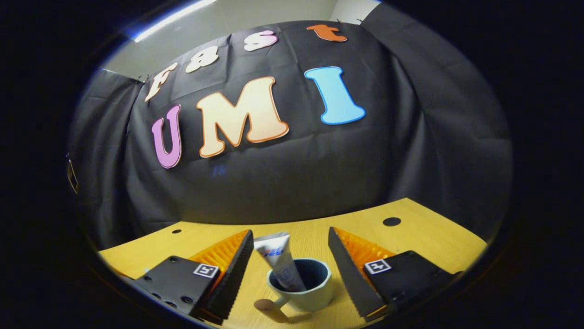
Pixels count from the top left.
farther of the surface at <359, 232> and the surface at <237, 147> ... surface at <237, 147>
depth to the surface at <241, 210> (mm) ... 542
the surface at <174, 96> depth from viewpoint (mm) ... 550
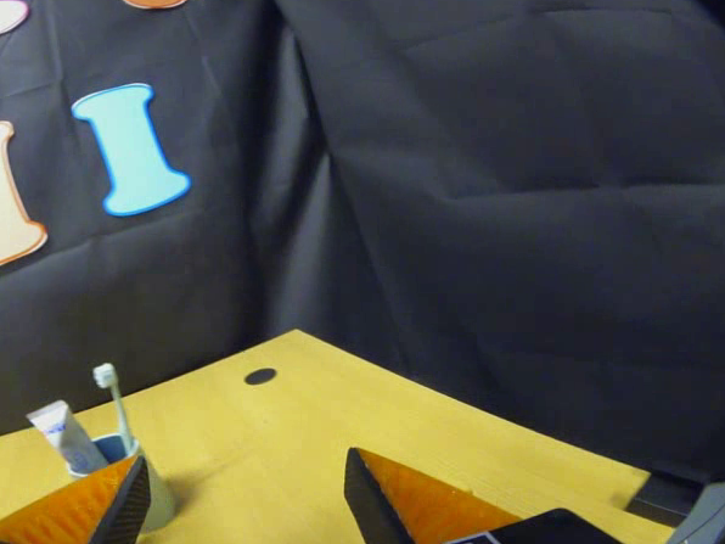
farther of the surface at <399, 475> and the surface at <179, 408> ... surface at <179, 408>
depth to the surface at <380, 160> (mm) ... 810
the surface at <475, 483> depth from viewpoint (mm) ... 282
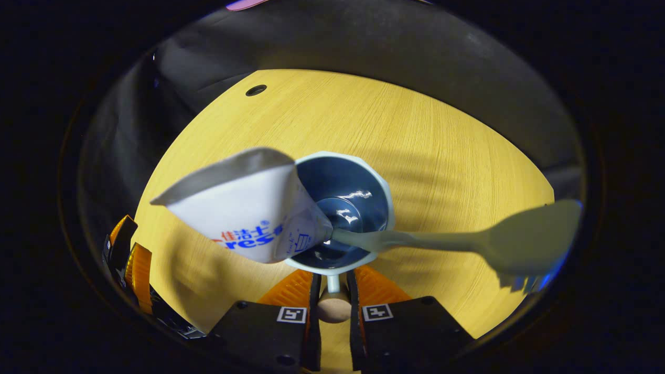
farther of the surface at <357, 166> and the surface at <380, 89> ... surface at <380, 89>
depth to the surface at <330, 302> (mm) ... 72
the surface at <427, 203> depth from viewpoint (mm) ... 175
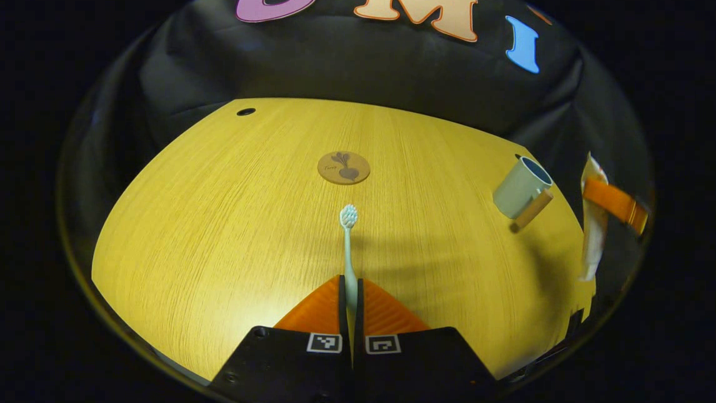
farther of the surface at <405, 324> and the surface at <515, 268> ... surface at <515, 268>
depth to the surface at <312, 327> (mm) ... 77
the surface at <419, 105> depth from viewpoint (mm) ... 531
